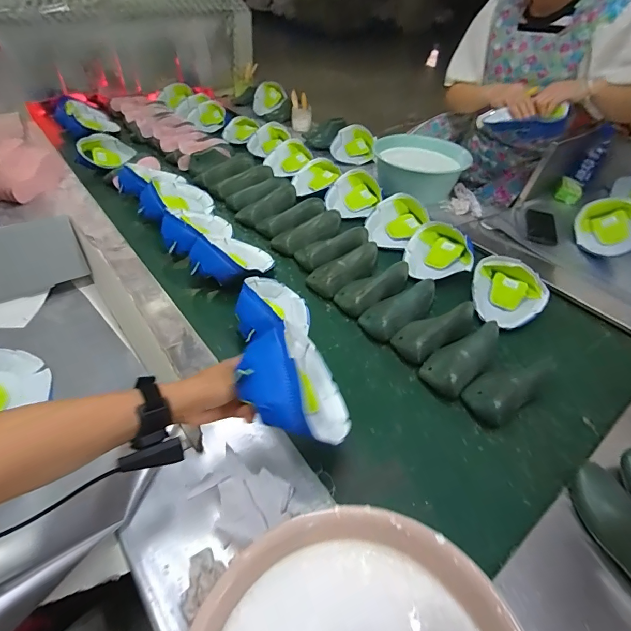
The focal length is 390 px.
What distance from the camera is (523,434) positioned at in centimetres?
67.3

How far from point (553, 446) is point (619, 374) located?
0.864 ft

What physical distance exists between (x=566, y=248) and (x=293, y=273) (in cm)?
78.5

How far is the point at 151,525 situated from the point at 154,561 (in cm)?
4.4

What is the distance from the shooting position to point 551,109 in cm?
99.3

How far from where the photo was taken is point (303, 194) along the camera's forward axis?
4.204 ft

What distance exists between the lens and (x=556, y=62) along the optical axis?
3.493 feet

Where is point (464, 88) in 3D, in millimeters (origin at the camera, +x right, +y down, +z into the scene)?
(469, -714, 1220)

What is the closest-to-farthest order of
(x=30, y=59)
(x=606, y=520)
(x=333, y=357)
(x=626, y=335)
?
(x=606, y=520)
(x=333, y=357)
(x=626, y=335)
(x=30, y=59)

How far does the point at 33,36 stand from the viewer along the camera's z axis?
1.45 meters

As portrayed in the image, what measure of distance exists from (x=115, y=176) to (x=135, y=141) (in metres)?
0.41

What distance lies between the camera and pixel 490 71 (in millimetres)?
1201

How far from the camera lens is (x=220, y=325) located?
841mm

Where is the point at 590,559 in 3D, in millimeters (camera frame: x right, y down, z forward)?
(363, 322, 512)

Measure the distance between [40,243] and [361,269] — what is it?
2.253 ft

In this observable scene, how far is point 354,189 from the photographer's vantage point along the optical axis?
124.0 cm

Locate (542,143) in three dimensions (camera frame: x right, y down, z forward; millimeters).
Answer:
(710, -538, 1212)

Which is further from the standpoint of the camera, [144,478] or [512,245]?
[512,245]

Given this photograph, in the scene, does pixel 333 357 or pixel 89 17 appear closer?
pixel 333 357

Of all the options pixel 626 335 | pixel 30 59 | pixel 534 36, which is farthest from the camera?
pixel 30 59

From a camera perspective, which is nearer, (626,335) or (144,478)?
(144,478)

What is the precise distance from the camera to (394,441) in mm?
652

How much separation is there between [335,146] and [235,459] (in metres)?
1.28
